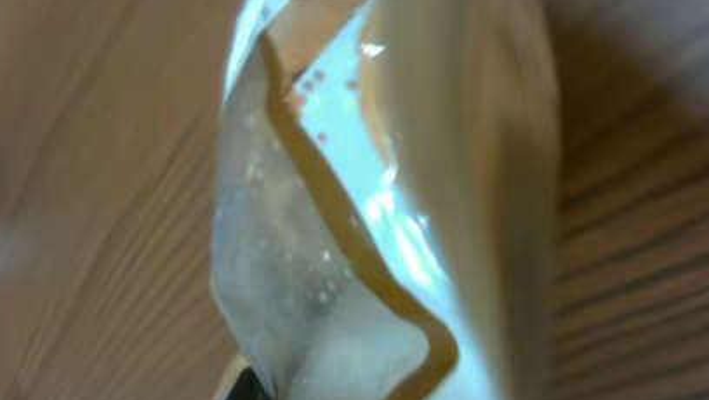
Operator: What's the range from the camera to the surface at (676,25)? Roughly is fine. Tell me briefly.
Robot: Close to 15 cm.
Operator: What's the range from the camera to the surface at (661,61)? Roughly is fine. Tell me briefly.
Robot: Close to 15 cm.
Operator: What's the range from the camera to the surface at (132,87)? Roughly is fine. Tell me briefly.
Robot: Close to 30 cm.
